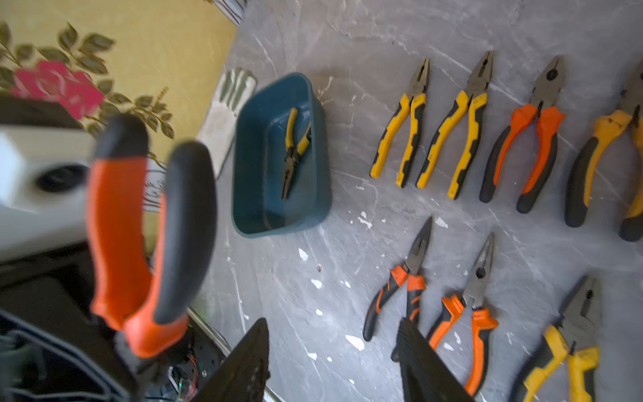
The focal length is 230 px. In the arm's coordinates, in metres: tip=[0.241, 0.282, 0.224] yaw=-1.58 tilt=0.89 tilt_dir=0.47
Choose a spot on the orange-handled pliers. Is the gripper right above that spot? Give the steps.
Orange-handled pliers: at (454, 305)
Spot straight below the gripper: (414, 297)
Error right in the image ~ 0.039 m
Error up in the image ~ -0.005 m
Image right, in the arm's axes = (cos(yaw), sin(yaw)) = (cos(-1.58), sin(-1.58)) = (-0.009, -1.000)
Image up, in the arm's axes = (-sin(yaw), cos(yaw)) = (1.000, -0.009)
Move = error right * image right + error up * image up = 0.039 * (-0.009, -1.000) + (-0.005) * (1.000, -0.009) = (-0.005, -0.039) m
Goal = tip + move = (0.241, 0.282) + (-0.005, -0.039) = (0.236, 0.243) m
Length of the move = sqrt((-0.005)**2 + (-0.039)**2) = 0.039 m
Lined up (within 0.02 m)? 0.039 >= 0.02, so no
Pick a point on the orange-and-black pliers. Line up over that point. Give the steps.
Orange-and-black pliers: at (541, 108)
Spot straight below the gripper: (414, 297)
Error right in the image ~ 0.147 m
Error up in the image ~ 0.185 m
Image right, in the arm's axes = (cos(yaw), sin(yaw)) = (cos(-1.58), sin(-1.58)) = (-0.009, -1.000)
Image up, in the arm's axes = (-sin(yaw), cos(yaw)) = (1.000, -0.009)
Move = error right * image right + error up * image up = 0.147 * (-0.009, -1.000) + 0.185 * (1.000, -0.009) = (0.184, -0.149) m
Goal = tip + move = (0.241, 0.282) + (0.184, -0.149) = (0.425, 0.133) m
Length of the move = sqrt(0.184**2 + (-0.149)**2) = 0.237 m
Lined up before the move (within 0.02 m)? 0.237 >= 0.02, so no
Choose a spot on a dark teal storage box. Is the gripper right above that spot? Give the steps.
Dark teal storage box: at (264, 214)
Spot straight below the gripper: (414, 297)
Error right in the image ~ -0.248 m
Error up in the image ~ 0.121 m
Image right, in the arm's axes = (cos(yaw), sin(yaw)) = (cos(-1.58), sin(-1.58)) = (-0.009, -1.000)
Image up, in the arm's axes = (-sin(yaw), cos(yaw)) = (1.000, -0.009)
Move = error right * image right + error up * image up = -0.248 * (-0.009, -1.000) + 0.121 * (1.000, -0.009) = (0.123, 0.247) m
Goal = tip + move = (0.241, 0.282) + (0.123, 0.247) = (0.364, 0.529) m
Length of the move = sqrt(0.123**2 + 0.247**2) = 0.276 m
Lined up (within 0.02 m)? 0.276 >= 0.02, so no
